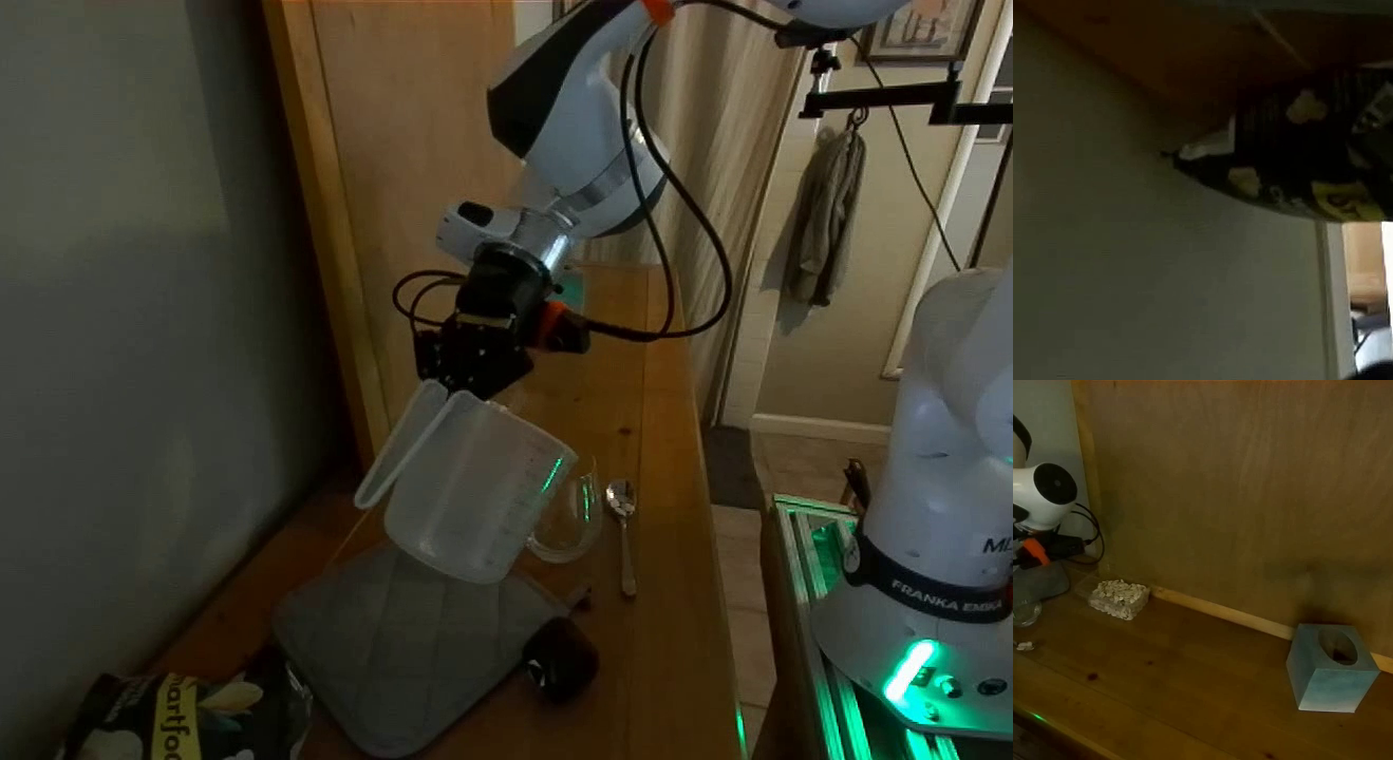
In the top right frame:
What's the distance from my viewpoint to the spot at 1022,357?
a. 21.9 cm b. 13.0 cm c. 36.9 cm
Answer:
c. 36.9 cm
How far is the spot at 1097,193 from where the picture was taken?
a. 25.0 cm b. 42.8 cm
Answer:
b. 42.8 cm
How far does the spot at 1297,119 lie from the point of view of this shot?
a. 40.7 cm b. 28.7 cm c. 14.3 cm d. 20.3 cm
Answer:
a. 40.7 cm
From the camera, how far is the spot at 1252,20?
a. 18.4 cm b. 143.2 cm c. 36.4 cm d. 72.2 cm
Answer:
c. 36.4 cm
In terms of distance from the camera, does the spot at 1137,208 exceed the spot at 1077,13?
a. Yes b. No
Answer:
a. Yes
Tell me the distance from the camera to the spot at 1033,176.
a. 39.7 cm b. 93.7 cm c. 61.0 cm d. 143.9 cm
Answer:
a. 39.7 cm
